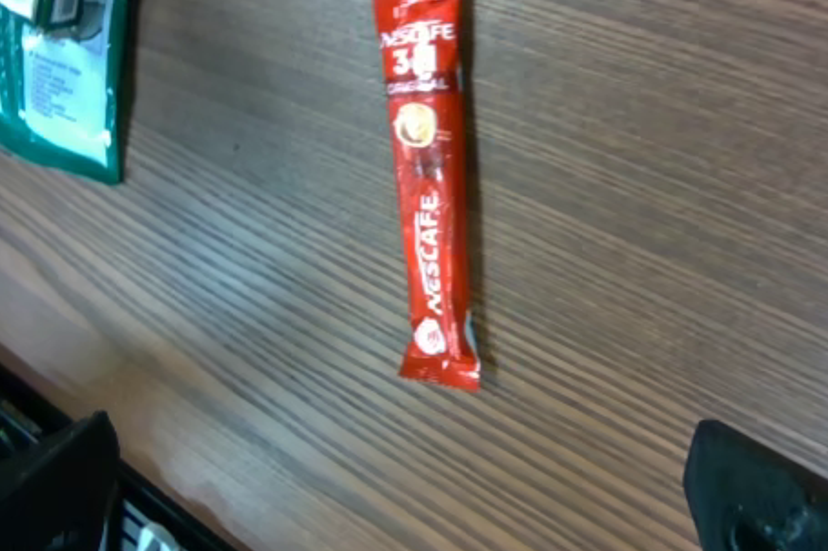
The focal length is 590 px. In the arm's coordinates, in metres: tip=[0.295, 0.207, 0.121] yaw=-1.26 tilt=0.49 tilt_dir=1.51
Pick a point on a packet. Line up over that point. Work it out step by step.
Packet: at (417, 6)
Spot straight below the gripper: (570, 246)
Offset right in the picture ~ -0.057 m
Offset up in the picture ~ 0.082 m
Picture right, in the arm's axes = (cos(yaw), sin(yaw)) = (cos(-1.26), sin(-1.26)) = (0.306, -0.952)
Picture up, in the arm's axes = (-sin(yaw), cos(yaw)) = (0.952, 0.306)
Move = offset right * picture right + offset up * picture up = -0.057 * (0.306, -0.952) + 0.082 * (0.952, 0.306) = (0.061, 0.079) m
Target = tip + move = (0.295, 0.207) + (0.061, 0.079) = (0.356, 0.286) m
Length of the move = sqrt(0.061**2 + 0.079**2) = 0.100 m
Lined up before the move (within 0.02 m)? 0.100 >= 0.02, so no
